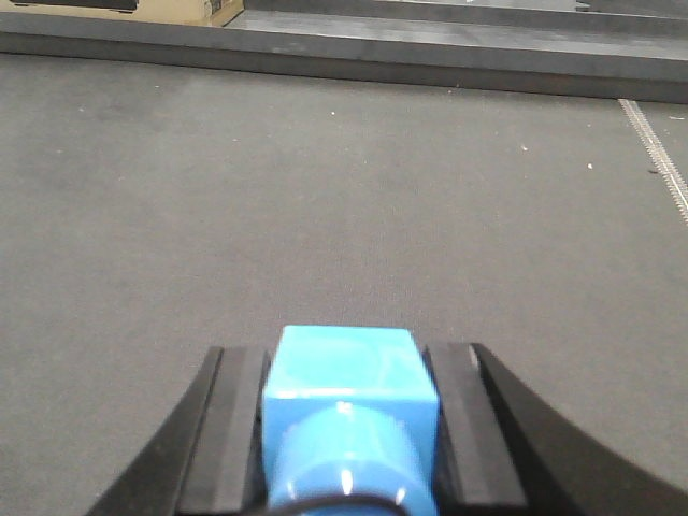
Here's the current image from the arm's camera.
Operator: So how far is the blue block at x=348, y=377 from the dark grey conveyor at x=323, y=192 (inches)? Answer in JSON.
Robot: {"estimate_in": 24.9}
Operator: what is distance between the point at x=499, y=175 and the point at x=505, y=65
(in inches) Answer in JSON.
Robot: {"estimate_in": 10.2}
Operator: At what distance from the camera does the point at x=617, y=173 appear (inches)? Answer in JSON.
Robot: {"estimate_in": 30.3}
